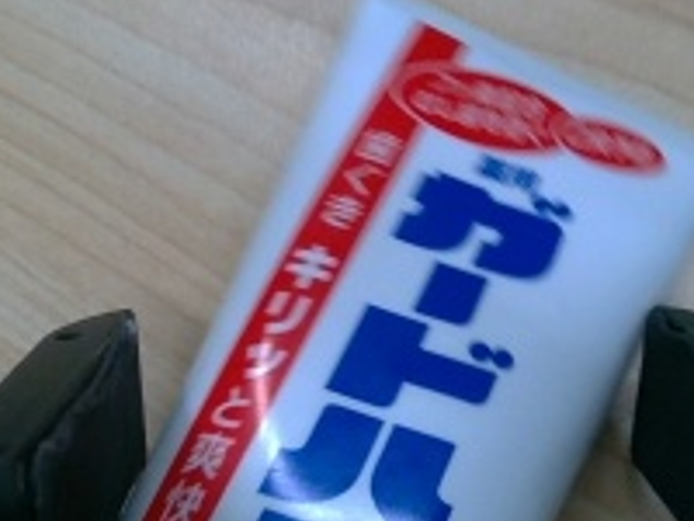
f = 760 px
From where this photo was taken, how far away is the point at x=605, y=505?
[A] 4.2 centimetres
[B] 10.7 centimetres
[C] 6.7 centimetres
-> B
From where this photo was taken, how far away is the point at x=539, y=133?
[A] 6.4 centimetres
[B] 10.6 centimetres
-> B
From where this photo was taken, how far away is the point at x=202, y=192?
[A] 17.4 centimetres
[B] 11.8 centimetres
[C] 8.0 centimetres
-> B
